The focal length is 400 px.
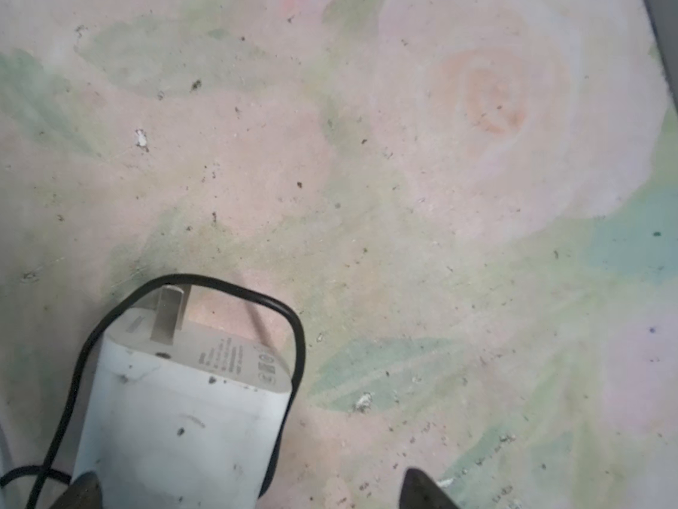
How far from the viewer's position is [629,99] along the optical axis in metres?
0.14

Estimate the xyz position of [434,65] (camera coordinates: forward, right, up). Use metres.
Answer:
(0.129, 0.027, 0.053)

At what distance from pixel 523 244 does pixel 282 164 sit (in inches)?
3.16

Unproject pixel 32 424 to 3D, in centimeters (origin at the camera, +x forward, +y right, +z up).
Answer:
(12.1, -10.6, -5.6)

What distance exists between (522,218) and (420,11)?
0.220 feet

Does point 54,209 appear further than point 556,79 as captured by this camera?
No

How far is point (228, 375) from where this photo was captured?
3.97 inches

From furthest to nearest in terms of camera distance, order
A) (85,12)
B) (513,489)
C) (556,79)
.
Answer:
1. (513,489)
2. (556,79)
3. (85,12)

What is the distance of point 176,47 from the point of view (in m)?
0.11

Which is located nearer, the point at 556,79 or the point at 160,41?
the point at 160,41

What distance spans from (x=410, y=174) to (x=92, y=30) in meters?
0.10

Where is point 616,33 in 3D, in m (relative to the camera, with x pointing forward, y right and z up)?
(0.138, 0.078, 0.061)

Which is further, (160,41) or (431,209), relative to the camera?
(431,209)

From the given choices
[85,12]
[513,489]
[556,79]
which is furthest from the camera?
[513,489]

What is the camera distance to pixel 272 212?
126mm

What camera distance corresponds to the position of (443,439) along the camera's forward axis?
0.15 meters

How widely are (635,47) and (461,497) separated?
0.14 m

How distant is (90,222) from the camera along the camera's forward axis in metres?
0.11

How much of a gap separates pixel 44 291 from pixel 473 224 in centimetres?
14.0

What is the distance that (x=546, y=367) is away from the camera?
0.15m

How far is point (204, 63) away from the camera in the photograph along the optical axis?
0.11m

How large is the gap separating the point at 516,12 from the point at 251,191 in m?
0.09

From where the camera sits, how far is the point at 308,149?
125 millimetres
